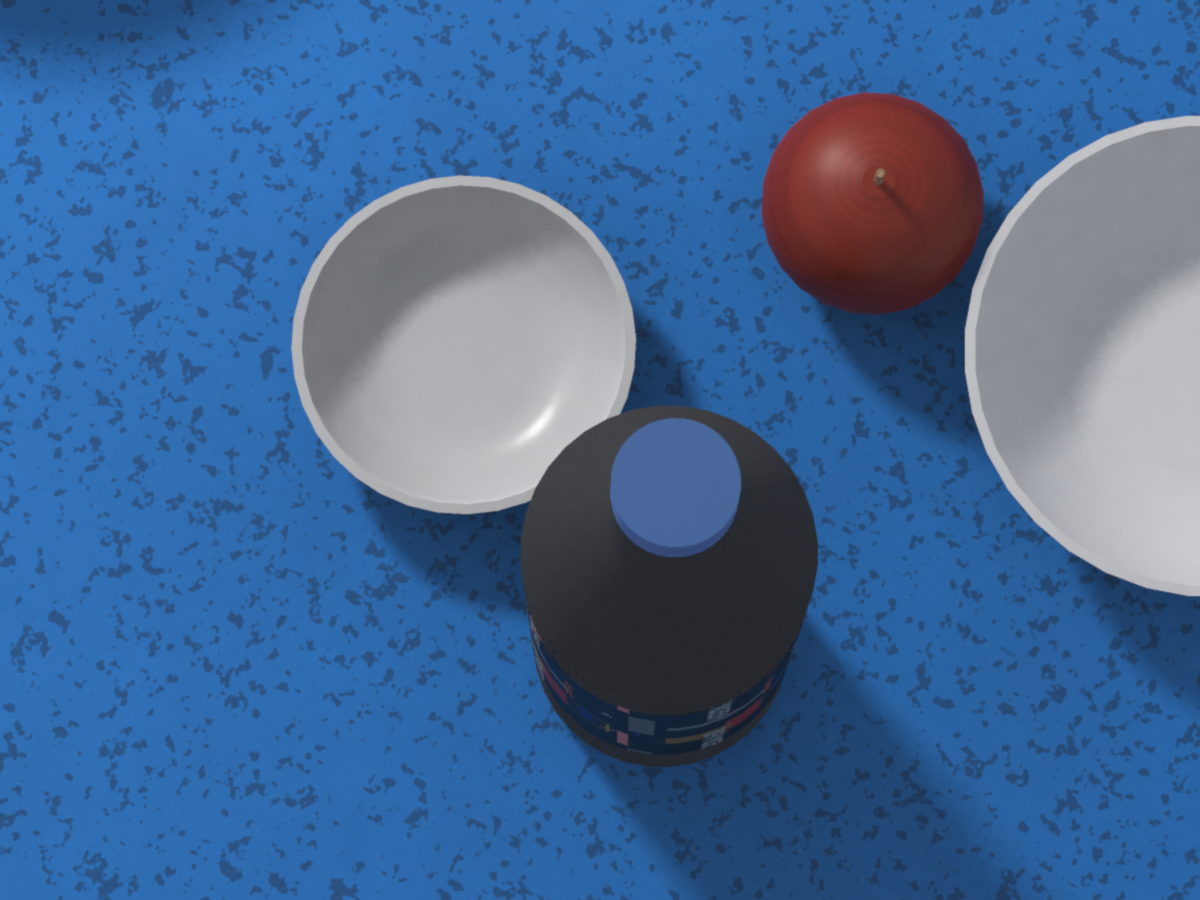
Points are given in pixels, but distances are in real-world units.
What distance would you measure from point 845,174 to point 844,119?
1.8cm

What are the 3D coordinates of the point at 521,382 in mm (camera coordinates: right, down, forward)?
(-23, -20, 1325)

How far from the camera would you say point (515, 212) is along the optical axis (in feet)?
4.328

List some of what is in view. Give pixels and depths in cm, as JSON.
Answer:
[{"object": "bottle", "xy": [666, 582], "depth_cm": 107.3}]

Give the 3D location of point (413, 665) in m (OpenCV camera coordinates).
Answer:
(-0.055, 0.064, 1.316)

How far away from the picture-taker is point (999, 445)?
1.290 metres

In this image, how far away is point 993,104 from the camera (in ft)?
4.405

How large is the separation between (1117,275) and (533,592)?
0.279m

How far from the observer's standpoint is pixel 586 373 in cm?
132.0

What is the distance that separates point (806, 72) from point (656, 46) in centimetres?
4.6

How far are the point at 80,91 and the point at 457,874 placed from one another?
0.263 meters

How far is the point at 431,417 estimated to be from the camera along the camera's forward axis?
1.324 meters

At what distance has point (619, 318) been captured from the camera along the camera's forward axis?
4.294 ft

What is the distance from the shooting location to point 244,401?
132.9cm

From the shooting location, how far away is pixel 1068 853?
4.285ft
